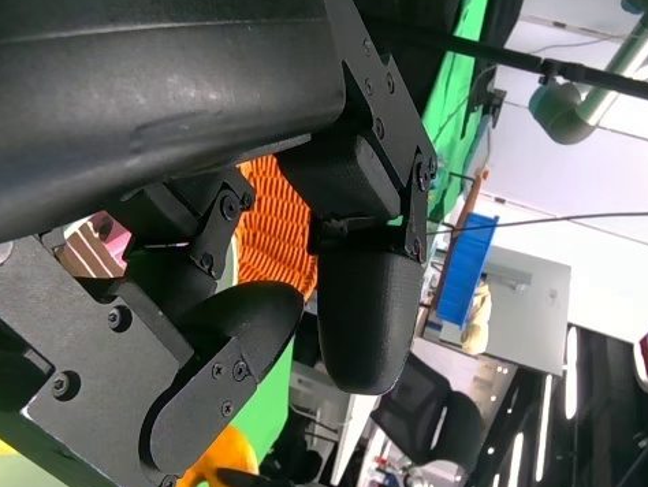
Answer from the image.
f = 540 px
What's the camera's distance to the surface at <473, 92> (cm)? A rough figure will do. Its depth is about 118 cm.
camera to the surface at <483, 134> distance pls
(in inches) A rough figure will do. Roughly 70 in.
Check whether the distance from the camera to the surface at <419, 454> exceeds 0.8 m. Yes
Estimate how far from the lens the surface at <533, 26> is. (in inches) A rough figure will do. Looks like 72 in.
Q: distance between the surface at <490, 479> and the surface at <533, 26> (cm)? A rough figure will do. Close to 470 cm.
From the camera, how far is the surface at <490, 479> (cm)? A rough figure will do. Estimated at 520 cm.
